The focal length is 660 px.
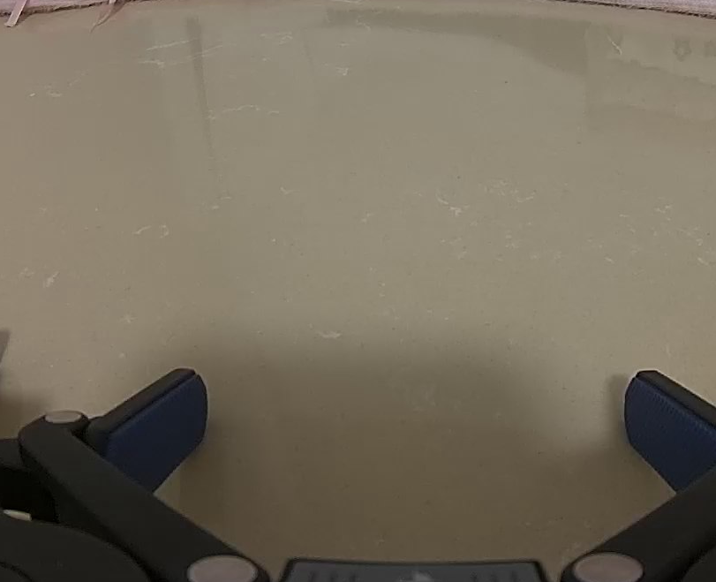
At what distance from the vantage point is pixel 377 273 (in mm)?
192

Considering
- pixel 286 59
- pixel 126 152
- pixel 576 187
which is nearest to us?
pixel 576 187

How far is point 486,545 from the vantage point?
128mm

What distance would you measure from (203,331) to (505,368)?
8.2 cm

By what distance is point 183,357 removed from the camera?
0.172 m

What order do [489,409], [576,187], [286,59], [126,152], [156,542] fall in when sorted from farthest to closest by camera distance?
1. [286,59]
2. [126,152]
3. [576,187]
4. [489,409]
5. [156,542]

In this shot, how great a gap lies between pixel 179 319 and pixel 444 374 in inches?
2.98

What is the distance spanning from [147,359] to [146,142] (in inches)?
4.80

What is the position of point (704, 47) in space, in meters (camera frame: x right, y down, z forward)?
(0.194, -0.136, 0.316)

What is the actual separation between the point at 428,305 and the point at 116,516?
124mm

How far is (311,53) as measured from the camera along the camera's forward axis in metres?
0.317

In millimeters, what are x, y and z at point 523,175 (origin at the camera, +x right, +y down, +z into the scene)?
(58, -41, 226)

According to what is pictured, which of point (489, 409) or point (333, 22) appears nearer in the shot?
point (489, 409)

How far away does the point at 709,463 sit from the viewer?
0.095 metres

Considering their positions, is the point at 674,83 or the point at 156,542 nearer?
the point at 156,542

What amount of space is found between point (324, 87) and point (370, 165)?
71 mm

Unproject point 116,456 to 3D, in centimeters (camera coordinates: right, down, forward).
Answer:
(-4.0, 2.7, 10.0)

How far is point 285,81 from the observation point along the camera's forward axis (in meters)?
0.292

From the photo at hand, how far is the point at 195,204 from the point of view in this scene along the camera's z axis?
0.223 meters

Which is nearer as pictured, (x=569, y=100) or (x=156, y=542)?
(x=156, y=542)

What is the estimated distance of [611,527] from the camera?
0.420ft

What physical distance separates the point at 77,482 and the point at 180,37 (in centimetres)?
33.0

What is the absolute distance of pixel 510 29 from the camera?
0.331 m
